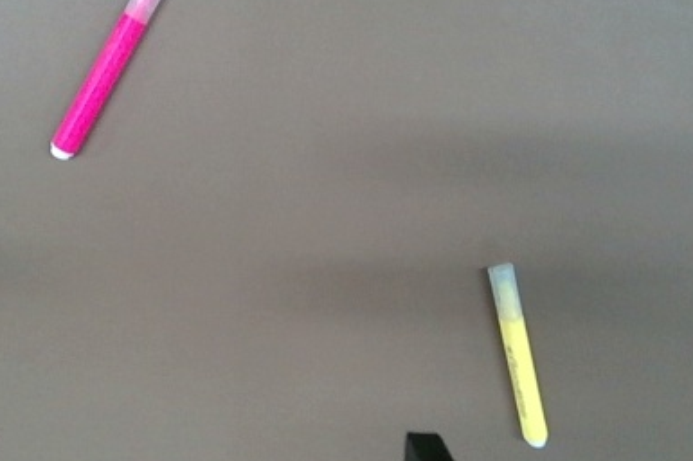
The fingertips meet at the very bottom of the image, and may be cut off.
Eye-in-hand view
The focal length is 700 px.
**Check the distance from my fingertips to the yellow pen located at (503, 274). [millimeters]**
328

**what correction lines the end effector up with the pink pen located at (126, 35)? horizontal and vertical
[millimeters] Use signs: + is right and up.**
-61, 125

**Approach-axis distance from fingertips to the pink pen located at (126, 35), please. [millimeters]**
262

